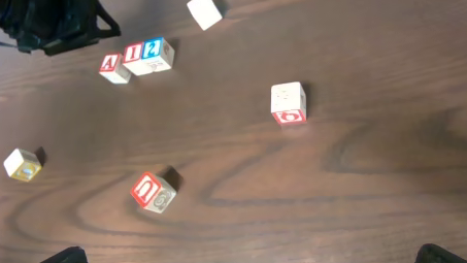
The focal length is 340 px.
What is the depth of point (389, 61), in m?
0.335
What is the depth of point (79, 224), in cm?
41.2
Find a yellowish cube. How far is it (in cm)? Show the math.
Position in the image: (21, 164)
Opposite edges: (11, 154), (33, 176)
Span in pixels = √((33 - 11)² + (176 - 154)²) = 31 px
True span ≈ 4.2 cm
Distance from the camera = focal length × true span / span in pixels = 340 × 4.2 / 31 = 46.1 cm
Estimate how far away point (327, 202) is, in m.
0.311
